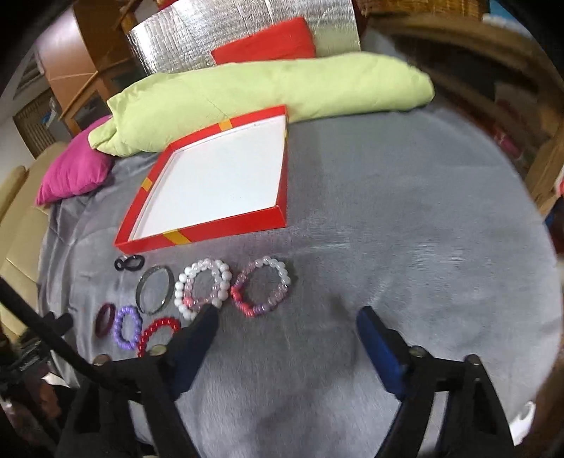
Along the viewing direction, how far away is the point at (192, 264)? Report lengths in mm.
241 mm
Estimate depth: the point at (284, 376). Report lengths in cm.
15.8 cm
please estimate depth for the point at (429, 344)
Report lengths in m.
0.144 m
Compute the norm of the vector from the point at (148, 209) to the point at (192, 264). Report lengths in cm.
20.2 cm
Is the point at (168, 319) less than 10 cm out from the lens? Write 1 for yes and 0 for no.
0
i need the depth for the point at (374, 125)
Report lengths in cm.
37.6 cm
